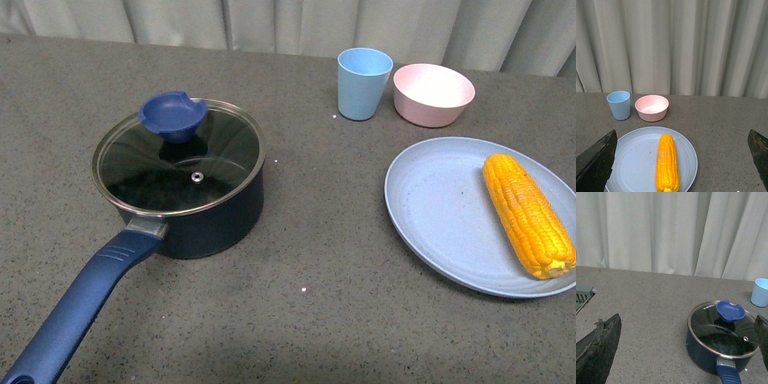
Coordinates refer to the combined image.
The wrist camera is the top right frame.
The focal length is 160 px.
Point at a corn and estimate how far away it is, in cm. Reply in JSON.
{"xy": [666, 161], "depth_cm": 35.3}
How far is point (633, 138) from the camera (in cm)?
45.7
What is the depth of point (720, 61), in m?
0.63
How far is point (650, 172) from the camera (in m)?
0.38
